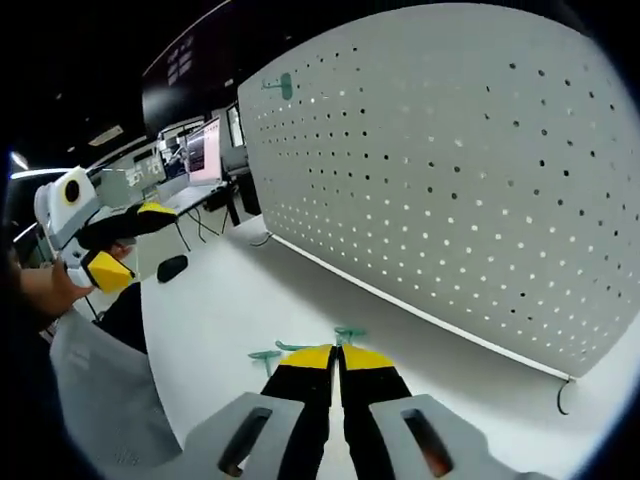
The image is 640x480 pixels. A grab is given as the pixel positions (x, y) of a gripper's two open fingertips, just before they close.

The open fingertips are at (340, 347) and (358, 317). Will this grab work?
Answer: Yes

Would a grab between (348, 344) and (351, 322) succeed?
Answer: Yes

